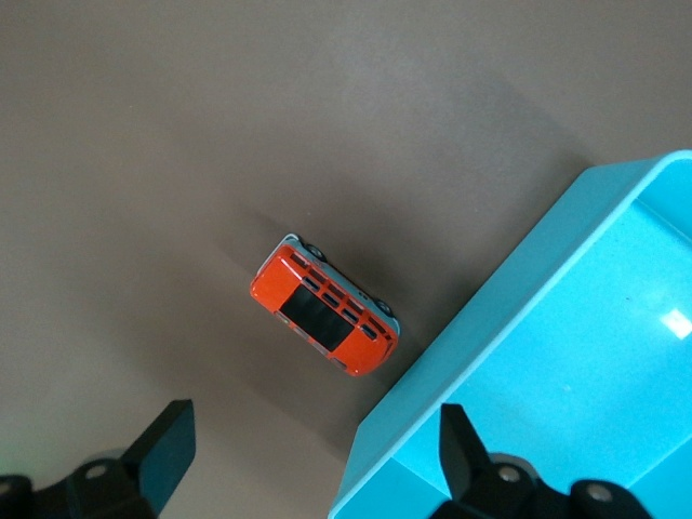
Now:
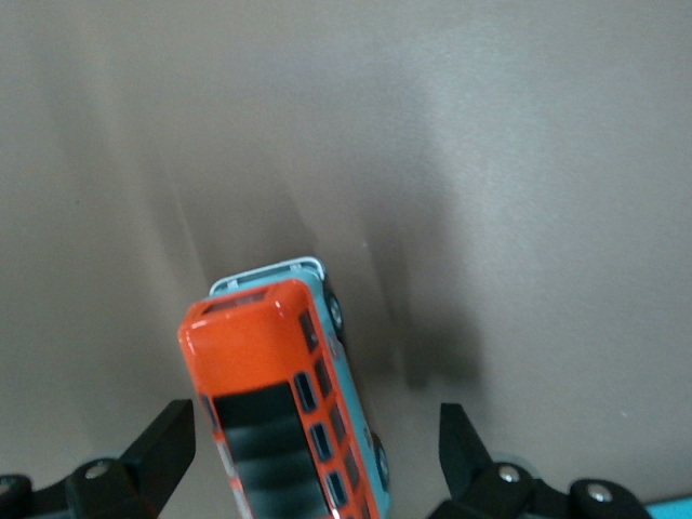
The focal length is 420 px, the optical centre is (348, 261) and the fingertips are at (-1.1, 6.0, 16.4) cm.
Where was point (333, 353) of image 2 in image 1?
[319, 266]
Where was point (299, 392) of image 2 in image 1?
[308, 284]
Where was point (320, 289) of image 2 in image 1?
[299, 244]
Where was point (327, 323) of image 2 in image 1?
[309, 256]
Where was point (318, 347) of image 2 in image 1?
[308, 265]
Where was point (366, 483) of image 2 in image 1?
[368, 311]
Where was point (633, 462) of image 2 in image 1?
[492, 233]
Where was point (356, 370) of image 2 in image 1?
[342, 271]
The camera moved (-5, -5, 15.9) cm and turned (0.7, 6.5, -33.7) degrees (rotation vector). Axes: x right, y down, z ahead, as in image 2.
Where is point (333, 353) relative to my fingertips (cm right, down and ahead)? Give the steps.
In image 1: (319, 266)
Lens distortion: small
Without the rotation = (319, 266) rotated by (-0.7, -6.5, 33.7) degrees = (274, 240)
Shift in y = 240 - 353 = -113 px
Pixels from centre = 240 - 261 = -21 px
Depth = (focal length · move down - pixels from centre · move ahead) / shift = (420 · (-5) - (-21) · 15.9) / (-113) = (-2100 - (-333.9)) / (-113) = -1766.1 / (-113) = 15.6 cm
Right of the camera = (x - centre x) · depth / focal length = (333 - 348) · 15.6 / 420 = -0.6 cm
Down from the camera = (y - centre y) · depth / focal length = (353 - 261) · 15.6 / 420 = 3.4 cm
Offset = (right, down, depth) - fingertips = (-0.6, 3.4, 15.6) - (-1.1, 6.0, 16.4) = (0.5, -2.6, -0.8) cm
If I closed now, would that point be between the fingertips? no
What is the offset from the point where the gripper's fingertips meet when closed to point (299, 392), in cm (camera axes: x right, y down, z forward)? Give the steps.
In image 1: (308, 284)
Lens distortion: small
Without the rotation = (308, 284) rotated by (-0.7, -6.5, 33.7) degrees = (254, 249)
Shift in y = 249 - 392 = -143 px
Pixels from centre = 249 - 261 = -12 px
Depth = (focal length · move down - pixels from centre · move ahead) / shift = (420 · (-5) - (-12) · 15.9) / (-143) = (-2100 - (-190.8)) / (-143) = -1909.2 / (-143) = 13.4 cm
Right of the camera = (x - centre x) · depth / focal length = (299 - 348) · 13.4 / 420 = -1.6 cm
Down from the camera = (y - centre y) · depth / focal length = (392 - 261) · 13.4 / 420 = 4.2 cm
Offset = (right, down, depth) - fingertips = (-1.6, 4.2, 13.4) - (-1.1, 6.0, 16.4) = (-0.5, -1.8, -3.0) cm
If I closed now, would that point be between the fingertips? no
